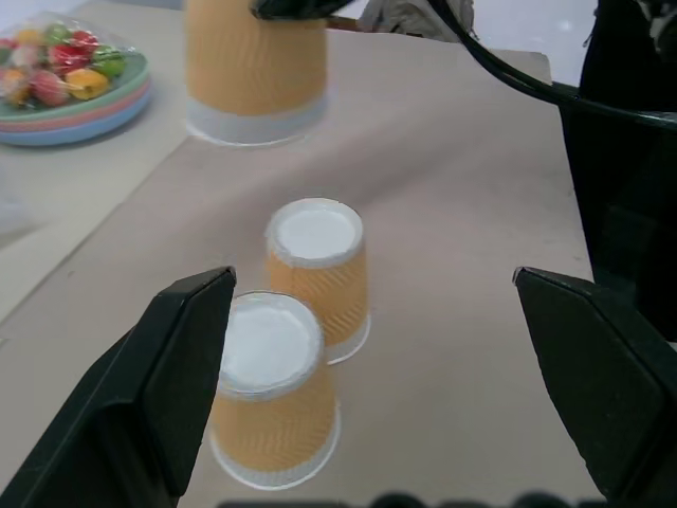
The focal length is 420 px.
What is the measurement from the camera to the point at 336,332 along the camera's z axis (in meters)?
0.246

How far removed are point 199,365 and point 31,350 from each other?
0.849ft

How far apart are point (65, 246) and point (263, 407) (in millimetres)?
258

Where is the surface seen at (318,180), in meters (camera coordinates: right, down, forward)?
(-0.018, -0.071, 0.395)

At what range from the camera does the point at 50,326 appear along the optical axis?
278 millimetres

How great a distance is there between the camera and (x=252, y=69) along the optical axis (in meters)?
0.226

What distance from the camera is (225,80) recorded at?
231mm

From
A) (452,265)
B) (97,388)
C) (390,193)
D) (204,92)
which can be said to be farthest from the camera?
(390,193)

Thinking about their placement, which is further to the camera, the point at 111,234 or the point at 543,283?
the point at 111,234

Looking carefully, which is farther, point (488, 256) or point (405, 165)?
point (405, 165)

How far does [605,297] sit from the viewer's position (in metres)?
0.075

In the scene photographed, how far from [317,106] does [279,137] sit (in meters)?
0.031

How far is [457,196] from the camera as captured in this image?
38.3 cm

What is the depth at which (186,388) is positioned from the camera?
71 mm

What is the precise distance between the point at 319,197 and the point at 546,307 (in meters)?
0.302

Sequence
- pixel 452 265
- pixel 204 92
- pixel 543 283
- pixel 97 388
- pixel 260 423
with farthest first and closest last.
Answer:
pixel 452 265
pixel 204 92
pixel 260 423
pixel 543 283
pixel 97 388

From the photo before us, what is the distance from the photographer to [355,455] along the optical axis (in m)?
0.221

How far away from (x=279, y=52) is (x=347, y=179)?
7.14 inches

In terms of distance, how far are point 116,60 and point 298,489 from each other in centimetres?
46.0

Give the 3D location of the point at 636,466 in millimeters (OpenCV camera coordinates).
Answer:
(46, 33, 63)

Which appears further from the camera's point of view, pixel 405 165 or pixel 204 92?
pixel 405 165

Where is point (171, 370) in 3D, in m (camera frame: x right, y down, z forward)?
(-0.026, 0.018, 0.065)

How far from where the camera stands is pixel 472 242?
34.0 cm
